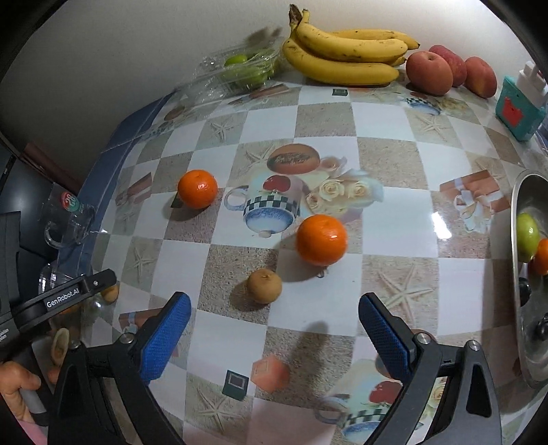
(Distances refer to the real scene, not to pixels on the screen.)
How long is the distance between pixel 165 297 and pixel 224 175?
0.14 m

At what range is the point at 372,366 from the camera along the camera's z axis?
11.6 centimetres

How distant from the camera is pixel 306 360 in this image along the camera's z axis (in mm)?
132

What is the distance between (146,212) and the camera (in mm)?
239

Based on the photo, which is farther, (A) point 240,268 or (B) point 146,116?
(B) point 146,116

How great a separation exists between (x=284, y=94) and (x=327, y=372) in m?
0.32

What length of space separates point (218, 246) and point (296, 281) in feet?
0.26

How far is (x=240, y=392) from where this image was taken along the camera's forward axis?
0.433 feet

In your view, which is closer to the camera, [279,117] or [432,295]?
[432,295]

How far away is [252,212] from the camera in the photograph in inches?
7.47

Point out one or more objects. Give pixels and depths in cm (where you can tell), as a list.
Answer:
- orange (321,240): 13.2 cm
- steel bowl (524,329)
- green fruit (526,236)

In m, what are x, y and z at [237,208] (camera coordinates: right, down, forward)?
(-0.034, -0.025, 0.196)

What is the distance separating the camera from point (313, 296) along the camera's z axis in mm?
149

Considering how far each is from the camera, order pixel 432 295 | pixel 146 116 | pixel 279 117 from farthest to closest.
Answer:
pixel 146 116, pixel 279 117, pixel 432 295

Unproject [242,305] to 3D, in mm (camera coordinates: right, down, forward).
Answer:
(-25, 56, 161)

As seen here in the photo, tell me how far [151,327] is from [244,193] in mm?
153

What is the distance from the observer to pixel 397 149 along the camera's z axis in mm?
170

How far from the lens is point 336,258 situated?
0.14 metres
